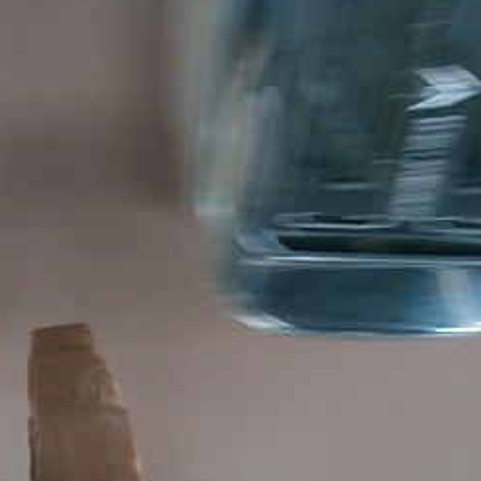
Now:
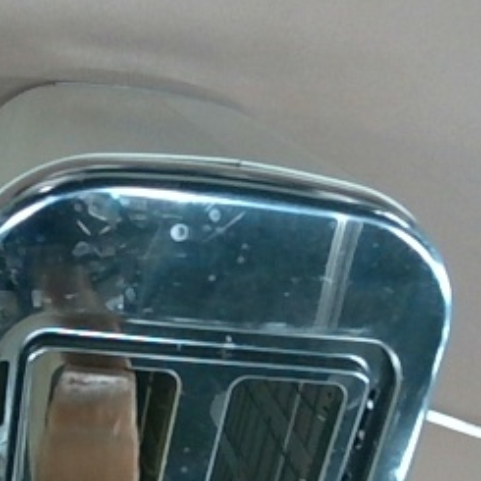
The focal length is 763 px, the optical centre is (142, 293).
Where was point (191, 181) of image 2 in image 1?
out of view
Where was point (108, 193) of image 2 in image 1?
out of view
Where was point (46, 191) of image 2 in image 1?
out of view
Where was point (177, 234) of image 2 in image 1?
out of view
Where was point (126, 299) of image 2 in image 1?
out of view
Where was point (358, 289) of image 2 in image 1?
out of view
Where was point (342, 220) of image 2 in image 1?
out of view
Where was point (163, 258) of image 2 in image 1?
out of view
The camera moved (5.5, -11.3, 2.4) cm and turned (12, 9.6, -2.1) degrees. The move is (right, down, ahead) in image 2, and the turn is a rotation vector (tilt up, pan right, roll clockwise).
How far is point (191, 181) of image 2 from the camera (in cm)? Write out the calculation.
In image 1: out of view, so can't triangulate
Estimated depth ≈ 20.3 cm
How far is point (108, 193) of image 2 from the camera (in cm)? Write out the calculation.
In image 1: out of view, so can't triangulate
Estimated depth ≈ 19.8 cm
